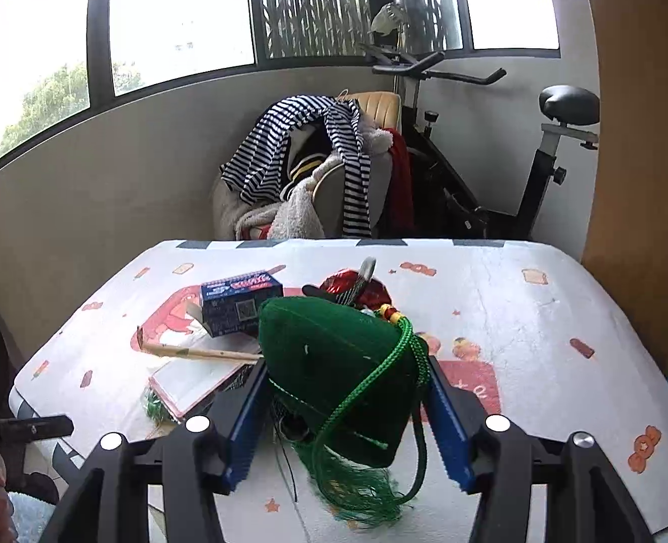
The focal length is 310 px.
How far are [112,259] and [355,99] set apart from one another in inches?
41.99

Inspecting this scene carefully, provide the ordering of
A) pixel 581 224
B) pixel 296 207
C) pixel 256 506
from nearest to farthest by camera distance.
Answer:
pixel 256 506 < pixel 296 207 < pixel 581 224

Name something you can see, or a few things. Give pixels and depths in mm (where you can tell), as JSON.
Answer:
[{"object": "exercise bike", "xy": [538, 180], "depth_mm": 730}, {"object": "green tassel ornament", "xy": [337, 368], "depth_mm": 100}, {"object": "paper stick", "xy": [196, 353]}]

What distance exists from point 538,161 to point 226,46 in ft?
4.380

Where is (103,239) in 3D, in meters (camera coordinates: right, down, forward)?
(-0.891, -0.137, 0.955)

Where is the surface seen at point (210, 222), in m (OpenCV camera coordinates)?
(-0.498, -0.200, 1.173)

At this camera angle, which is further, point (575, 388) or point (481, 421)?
point (575, 388)

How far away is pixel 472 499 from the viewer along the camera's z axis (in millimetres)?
163

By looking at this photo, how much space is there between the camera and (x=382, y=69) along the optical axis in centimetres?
83.4

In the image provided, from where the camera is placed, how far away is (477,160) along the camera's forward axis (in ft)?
3.721

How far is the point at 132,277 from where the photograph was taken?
0.587 meters

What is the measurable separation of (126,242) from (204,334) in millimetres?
970

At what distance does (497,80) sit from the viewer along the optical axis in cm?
86.4

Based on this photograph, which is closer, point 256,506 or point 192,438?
point 192,438

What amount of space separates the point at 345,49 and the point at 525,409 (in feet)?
5.718

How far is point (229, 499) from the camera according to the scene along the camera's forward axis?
0.618ft

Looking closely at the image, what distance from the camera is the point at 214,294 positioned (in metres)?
0.289

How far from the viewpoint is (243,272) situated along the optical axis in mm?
538
